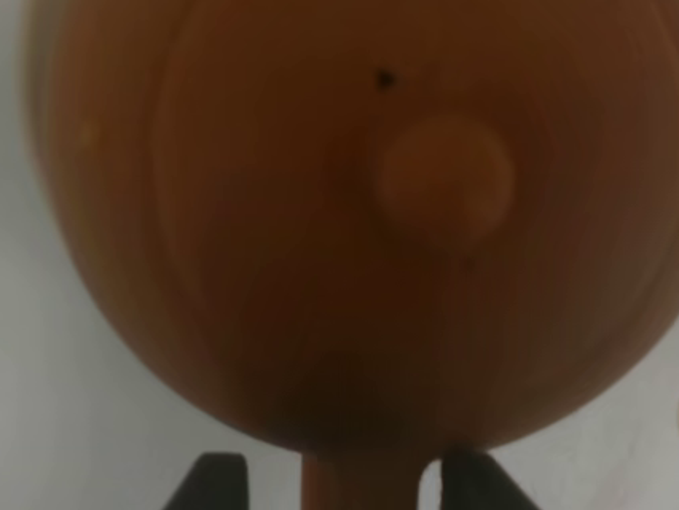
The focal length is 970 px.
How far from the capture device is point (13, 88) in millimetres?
177

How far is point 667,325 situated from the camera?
193 mm

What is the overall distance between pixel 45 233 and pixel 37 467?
5.0 centimetres

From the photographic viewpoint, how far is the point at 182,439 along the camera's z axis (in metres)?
0.199

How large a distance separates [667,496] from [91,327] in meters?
0.123

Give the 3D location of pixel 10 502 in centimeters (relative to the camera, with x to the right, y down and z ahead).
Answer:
(-6.8, 5.2, 20.3)

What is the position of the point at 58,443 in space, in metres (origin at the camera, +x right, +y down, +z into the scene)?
(-0.058, 0.039, 0.199)

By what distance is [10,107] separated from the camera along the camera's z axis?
0.178 meters

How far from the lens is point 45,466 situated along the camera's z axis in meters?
0.201

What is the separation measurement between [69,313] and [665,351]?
11.9cm

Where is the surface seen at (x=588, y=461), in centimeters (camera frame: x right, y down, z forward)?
(5.1, 4.3, 20.4)

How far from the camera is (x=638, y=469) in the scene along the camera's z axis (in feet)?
0.671

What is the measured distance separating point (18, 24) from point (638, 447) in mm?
147

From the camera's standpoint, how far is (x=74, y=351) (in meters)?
0.193

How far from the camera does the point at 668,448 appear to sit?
0.667ft

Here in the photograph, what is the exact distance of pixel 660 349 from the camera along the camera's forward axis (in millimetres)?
197

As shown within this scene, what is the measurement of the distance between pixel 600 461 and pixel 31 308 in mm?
120
